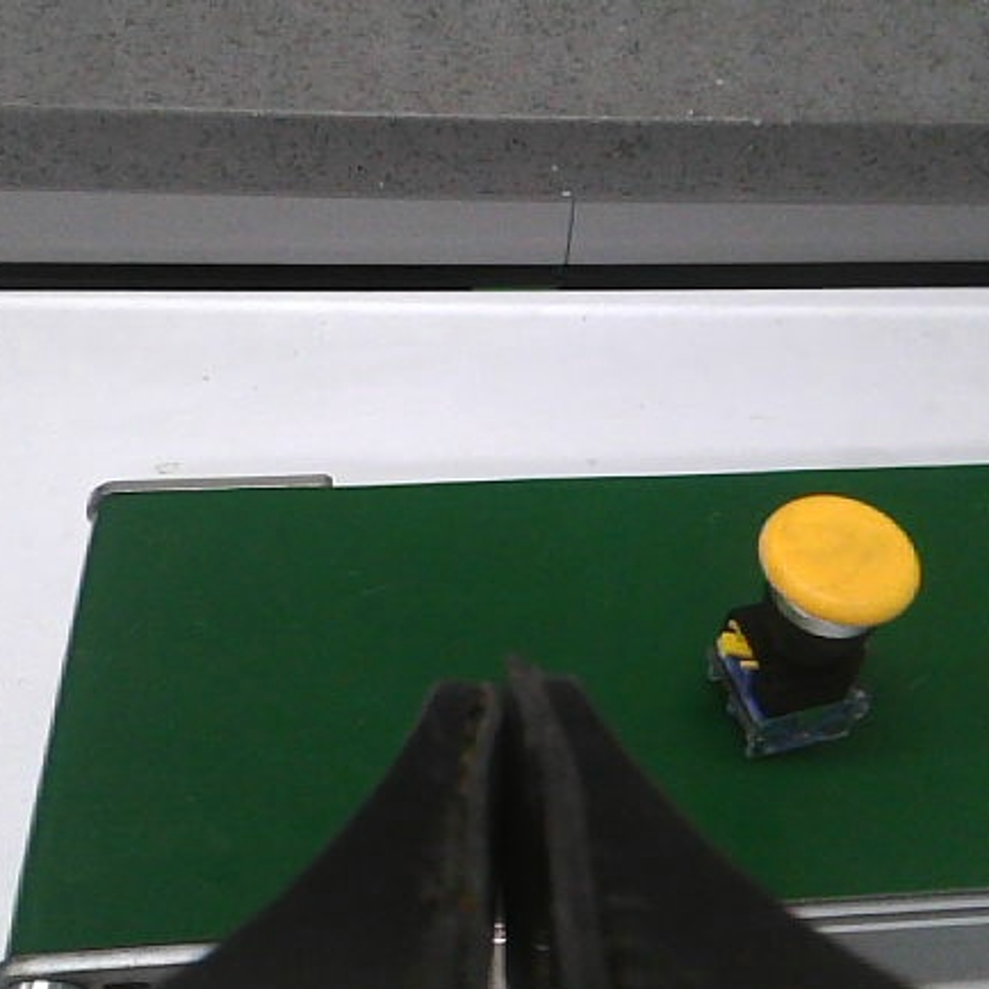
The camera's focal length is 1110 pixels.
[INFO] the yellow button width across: 4 cm.
